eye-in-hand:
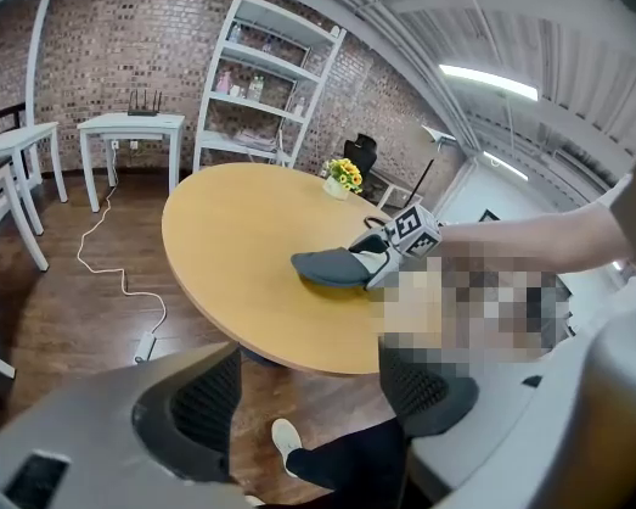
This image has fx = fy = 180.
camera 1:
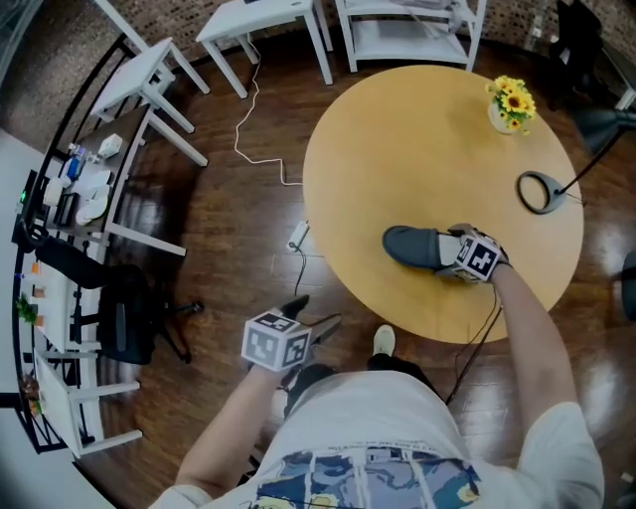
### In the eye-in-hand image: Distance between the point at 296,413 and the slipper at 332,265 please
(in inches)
36.0 inches

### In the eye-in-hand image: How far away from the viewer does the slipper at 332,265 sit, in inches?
14.9 inches

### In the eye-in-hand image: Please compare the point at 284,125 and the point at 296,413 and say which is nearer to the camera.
the point at 296,413

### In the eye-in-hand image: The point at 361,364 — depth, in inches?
12.2 inches

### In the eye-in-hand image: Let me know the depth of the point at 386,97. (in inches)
98.8 inches

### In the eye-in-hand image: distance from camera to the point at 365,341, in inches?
13.8 inches

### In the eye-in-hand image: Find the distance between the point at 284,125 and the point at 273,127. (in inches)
6.6 inches

